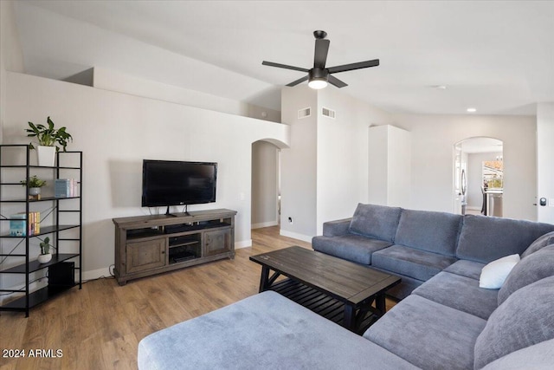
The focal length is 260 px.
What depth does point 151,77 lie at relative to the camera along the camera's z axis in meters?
4.44

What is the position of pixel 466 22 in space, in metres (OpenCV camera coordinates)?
(1.80, -1.55, 2.43)

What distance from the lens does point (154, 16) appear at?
3.02m

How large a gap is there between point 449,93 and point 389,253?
334cm

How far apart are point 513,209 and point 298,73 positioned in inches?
208

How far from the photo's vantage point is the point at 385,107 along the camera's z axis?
6.35m

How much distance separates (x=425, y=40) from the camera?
2854mm

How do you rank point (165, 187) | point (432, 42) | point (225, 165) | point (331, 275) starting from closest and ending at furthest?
point (331, 275)
point (432, 42)
point (165, 187)
point (225, 165)

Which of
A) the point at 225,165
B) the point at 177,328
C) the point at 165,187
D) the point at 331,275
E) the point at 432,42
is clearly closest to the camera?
the point at 177,328

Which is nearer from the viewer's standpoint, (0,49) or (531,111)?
(0,49)

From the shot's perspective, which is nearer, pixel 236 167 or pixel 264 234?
pixel 236 167

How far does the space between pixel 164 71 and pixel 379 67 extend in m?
3.51

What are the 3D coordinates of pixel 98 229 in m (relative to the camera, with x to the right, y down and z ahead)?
(-2.36, 0.58, 3.37)

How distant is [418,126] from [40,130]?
7369 mm

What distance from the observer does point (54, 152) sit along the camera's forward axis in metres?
2.79

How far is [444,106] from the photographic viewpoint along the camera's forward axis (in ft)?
17.6

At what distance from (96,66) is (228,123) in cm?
212

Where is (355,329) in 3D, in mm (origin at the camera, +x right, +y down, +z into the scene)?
(626, 1155, 2041)

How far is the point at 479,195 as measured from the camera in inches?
437

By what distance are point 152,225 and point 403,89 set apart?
4721 millimetres

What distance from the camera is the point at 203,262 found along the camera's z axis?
3826mm

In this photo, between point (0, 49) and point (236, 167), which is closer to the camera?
point (0, 49)

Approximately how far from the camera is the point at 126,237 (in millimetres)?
3213
